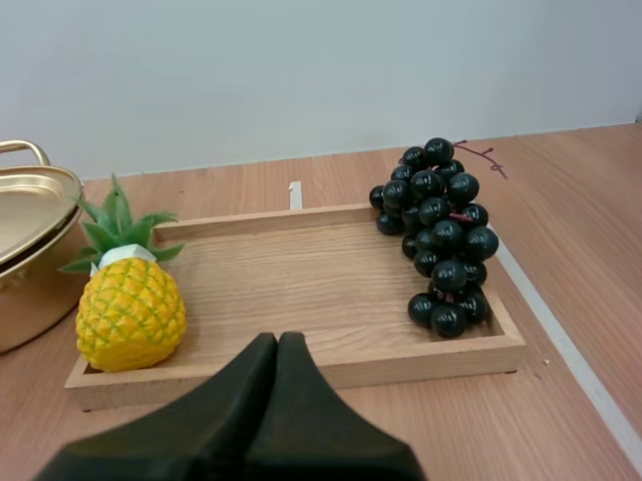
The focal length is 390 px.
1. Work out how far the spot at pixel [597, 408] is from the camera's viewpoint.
208 millimeters
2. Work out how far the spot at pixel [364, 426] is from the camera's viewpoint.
63 millimeters
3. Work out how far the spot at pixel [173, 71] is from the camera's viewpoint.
403 millimeters
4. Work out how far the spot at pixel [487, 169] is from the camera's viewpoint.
414 millimeters
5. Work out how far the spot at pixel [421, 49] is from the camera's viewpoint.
407 millimeters
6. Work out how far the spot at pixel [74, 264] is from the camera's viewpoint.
252 millimeters
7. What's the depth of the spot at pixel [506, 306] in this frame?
268 millimeters
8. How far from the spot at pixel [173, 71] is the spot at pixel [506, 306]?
385 millimeters
